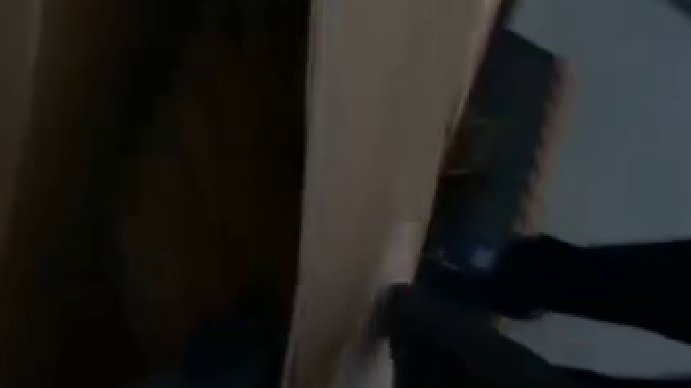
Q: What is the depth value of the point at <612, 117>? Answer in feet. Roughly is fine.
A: 6
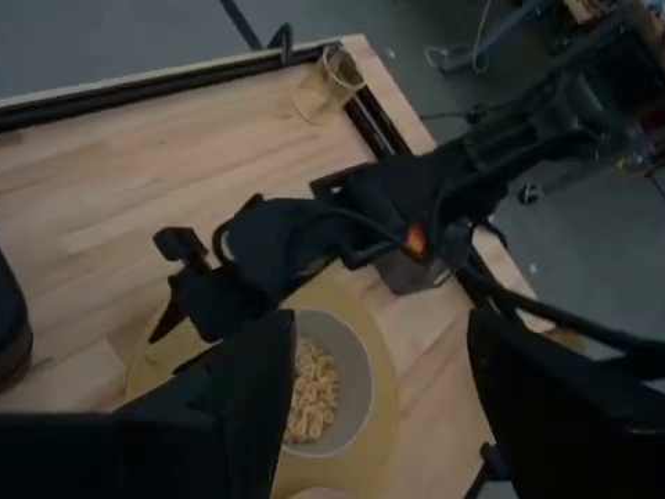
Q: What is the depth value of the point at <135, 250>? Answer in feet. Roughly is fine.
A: 2
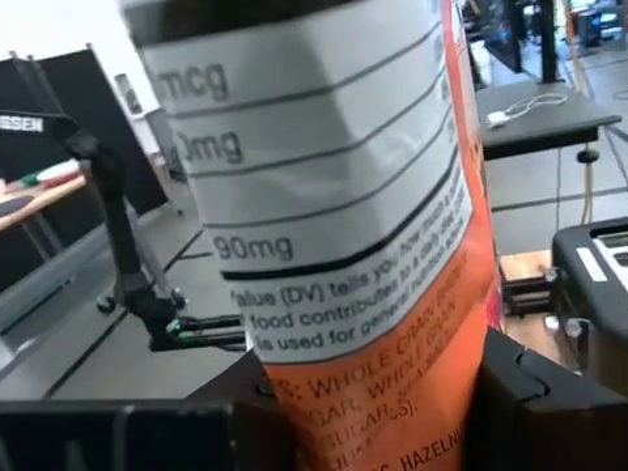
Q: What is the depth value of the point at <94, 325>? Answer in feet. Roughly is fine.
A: 9
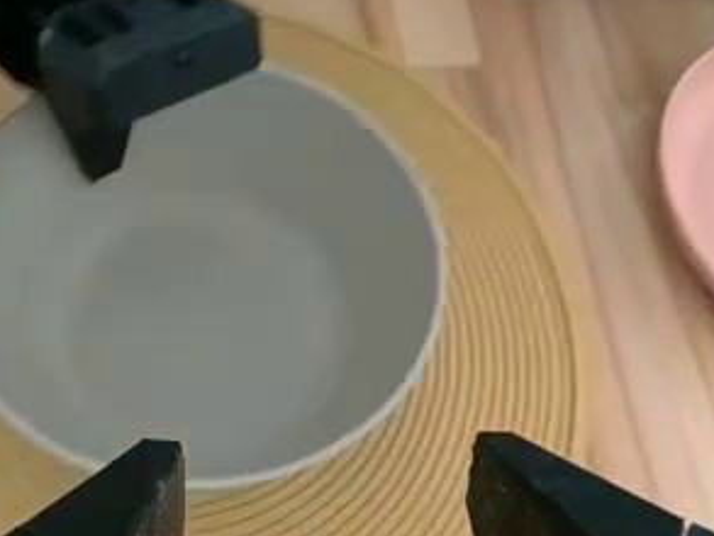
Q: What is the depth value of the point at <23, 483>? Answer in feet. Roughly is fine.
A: 1
